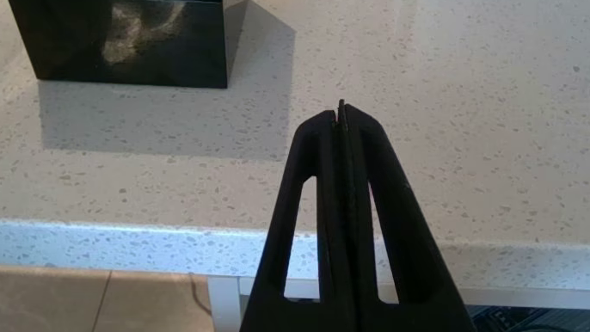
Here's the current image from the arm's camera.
Checking: how far is point <156, 132> from my camera right now? I need it in inches. Answer: 12.7 inches
Checking: how far is point <398, 68> from my camera right now? I need it in inches. Answer: 14.8 inches
Checking: how far is point <530, 244> from my camera right now? I need it in inches. Answer: 11.1 inches
Checking: how far is point <420, 89> from my camera right now? I need it in inches. Answer: 14.2 inches
Checking: how far is point <267, 129> from my camera right now? I need it in inches. Answer: 13.0 inches
Checking: how far is point <508, 287> from my camera right now? I need it in inches. Answer: 11.9 inches
